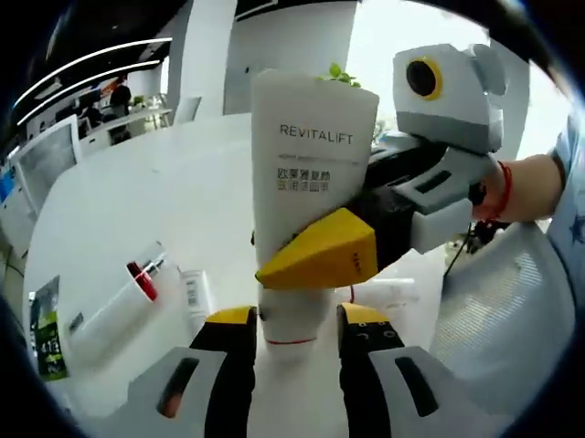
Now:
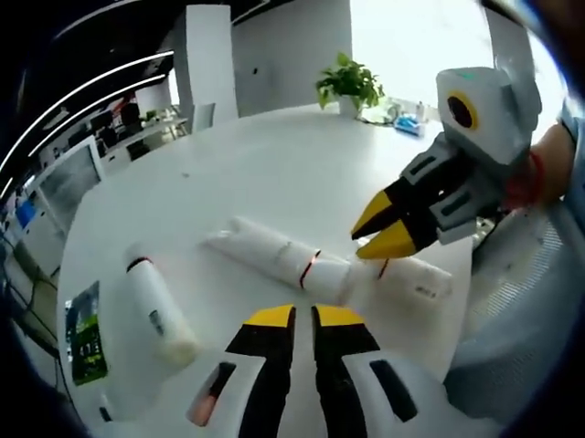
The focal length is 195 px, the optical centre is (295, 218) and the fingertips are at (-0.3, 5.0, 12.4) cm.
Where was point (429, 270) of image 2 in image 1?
[401, 287]
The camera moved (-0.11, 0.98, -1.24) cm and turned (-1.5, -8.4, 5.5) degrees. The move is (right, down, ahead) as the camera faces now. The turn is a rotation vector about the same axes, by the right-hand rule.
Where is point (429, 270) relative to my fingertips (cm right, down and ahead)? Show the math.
Match in image 1: (401, 287)
Lens distortion: too large to triangulate
Depth by eye ≈ 16.1 cm
Right of the camera ≈ 13.8 cm
Down from the camera ≈ 5.4 cm
From the fingertips = (right, down, depth) − fingertips = (13.8, 5.4, 16.1) − (-0.3, 5.0, 12.4) = (14.1, 0.4, 3.7) cm
Between the fingers? no
